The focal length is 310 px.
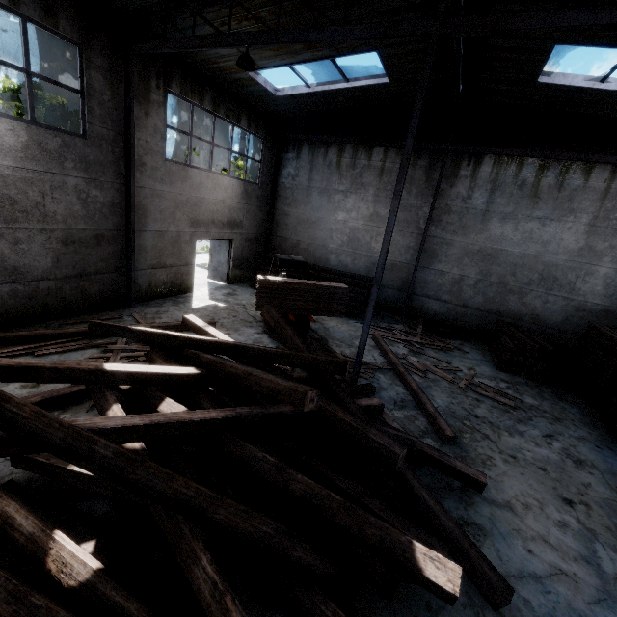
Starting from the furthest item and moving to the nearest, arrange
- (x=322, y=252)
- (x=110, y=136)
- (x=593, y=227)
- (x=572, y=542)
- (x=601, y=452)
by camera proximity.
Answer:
(x=322, y=252) > (x=593, y=227) > (x=110, y=136) > (x=601, y=452) > (x=572, y=542)

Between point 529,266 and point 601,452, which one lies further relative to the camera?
point 529,266

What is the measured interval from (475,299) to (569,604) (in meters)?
11.0

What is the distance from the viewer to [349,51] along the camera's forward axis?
875cm

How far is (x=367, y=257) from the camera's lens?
14.8 m

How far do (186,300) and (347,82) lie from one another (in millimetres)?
9755

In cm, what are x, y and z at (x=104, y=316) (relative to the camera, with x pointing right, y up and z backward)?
(-605, -24, -916)

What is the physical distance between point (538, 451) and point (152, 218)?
12.4 m

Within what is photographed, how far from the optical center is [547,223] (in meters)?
11.7

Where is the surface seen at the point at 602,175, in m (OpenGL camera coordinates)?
(10.24, 4.62, -10.76)

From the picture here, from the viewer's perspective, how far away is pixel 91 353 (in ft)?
23.8

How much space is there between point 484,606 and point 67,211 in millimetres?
11231

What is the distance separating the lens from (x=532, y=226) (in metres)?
11.9

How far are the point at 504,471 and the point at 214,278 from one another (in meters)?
13.5

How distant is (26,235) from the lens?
746 centimetres

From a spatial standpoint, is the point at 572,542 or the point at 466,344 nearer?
the point at 572,542

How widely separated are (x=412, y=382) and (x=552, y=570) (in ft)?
14.0

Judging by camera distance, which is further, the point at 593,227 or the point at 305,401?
the point at 593,227

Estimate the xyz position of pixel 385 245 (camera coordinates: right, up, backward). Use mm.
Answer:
(1573, 1296, -6332)

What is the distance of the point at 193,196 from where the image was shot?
459 inches

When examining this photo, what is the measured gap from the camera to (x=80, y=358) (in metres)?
7.00

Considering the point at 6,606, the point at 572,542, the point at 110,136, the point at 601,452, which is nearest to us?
the point at 6,606

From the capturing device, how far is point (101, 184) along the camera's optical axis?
341 inches
